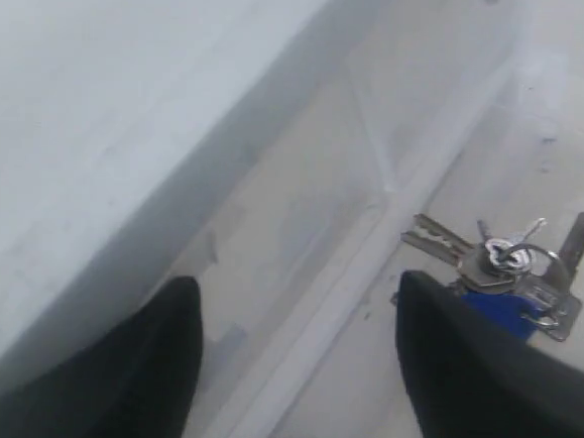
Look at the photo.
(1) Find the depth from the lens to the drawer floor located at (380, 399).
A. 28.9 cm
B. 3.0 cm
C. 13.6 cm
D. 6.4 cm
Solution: A
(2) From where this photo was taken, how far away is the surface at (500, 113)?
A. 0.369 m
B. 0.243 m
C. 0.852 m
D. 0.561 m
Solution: A
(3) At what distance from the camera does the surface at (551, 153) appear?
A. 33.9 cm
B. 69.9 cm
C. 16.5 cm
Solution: A
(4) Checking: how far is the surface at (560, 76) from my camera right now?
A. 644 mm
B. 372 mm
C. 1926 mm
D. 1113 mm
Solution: B
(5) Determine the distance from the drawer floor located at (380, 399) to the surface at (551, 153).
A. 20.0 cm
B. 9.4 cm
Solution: A
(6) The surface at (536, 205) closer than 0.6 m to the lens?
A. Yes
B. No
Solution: A
